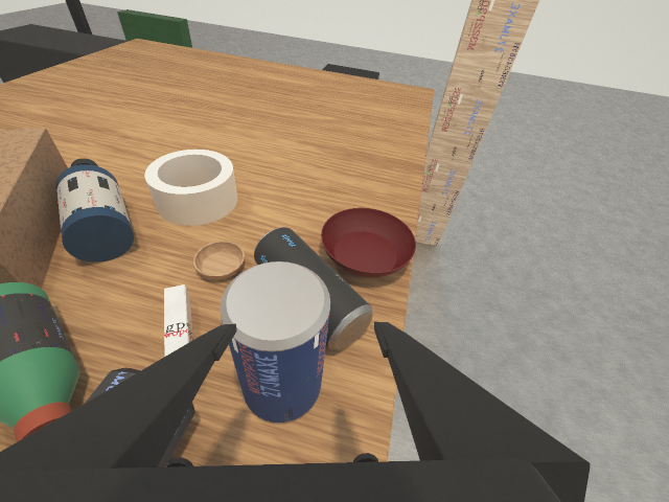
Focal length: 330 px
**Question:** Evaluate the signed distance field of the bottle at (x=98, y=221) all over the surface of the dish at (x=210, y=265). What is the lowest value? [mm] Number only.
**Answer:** 70

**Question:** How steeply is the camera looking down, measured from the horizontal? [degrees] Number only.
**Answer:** 45

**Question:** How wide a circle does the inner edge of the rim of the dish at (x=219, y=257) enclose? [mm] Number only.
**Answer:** 50

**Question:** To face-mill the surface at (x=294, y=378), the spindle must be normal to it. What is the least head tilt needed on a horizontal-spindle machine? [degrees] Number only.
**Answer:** 0

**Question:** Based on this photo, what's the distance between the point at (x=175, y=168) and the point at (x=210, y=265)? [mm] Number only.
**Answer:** 164

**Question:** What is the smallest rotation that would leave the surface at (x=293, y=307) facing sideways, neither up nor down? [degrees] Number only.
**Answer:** 90

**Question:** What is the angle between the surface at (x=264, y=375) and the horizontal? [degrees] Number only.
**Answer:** 90

